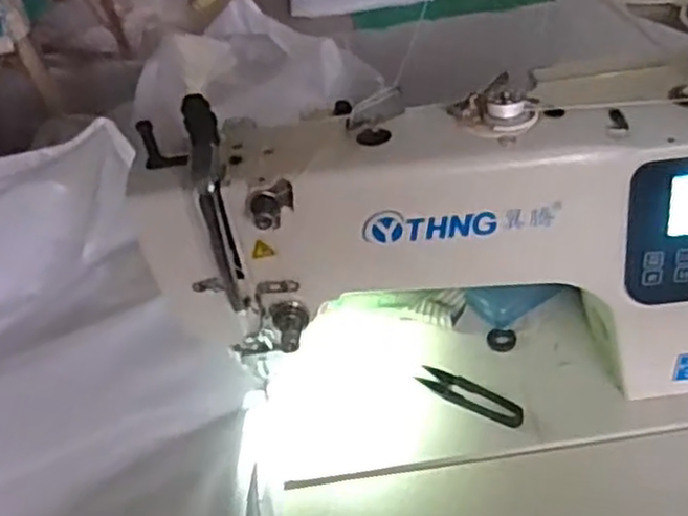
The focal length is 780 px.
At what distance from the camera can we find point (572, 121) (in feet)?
1.557

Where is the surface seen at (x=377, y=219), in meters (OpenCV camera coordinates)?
(0.022, -0.023, 0.483)

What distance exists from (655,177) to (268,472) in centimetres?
33.7

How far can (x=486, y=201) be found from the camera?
18.78 inches

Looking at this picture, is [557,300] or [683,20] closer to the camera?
[557,300]

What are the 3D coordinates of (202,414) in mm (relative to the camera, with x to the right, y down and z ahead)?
(-105, 119, 607)

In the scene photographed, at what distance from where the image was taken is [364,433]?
0.601 meters

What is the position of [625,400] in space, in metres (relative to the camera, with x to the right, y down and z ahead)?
(0.216, 0.109, 0.577)

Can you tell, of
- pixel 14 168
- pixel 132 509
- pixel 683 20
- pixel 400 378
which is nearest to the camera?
pixel 132 509

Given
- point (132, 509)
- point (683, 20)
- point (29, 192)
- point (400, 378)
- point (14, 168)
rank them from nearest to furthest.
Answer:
point (132, 509), point (400, 378), point (29, 192), point (14, 168), point (683, 20)

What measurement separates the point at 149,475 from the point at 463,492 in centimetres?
22.1

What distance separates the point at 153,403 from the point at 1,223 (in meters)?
0.226

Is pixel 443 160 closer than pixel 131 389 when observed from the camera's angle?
Yes

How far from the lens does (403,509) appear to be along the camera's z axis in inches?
21.51

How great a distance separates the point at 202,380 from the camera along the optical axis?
62.6cm

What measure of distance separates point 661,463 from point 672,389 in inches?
3.20

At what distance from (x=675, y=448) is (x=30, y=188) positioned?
1.860ft

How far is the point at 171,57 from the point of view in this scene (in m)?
1.656

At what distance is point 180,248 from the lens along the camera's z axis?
0.508 meters

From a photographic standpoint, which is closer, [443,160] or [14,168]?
[443,160]

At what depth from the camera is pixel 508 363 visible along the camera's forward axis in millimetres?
632

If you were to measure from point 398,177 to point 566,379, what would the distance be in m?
0.245

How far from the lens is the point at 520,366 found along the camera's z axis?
0.628 m
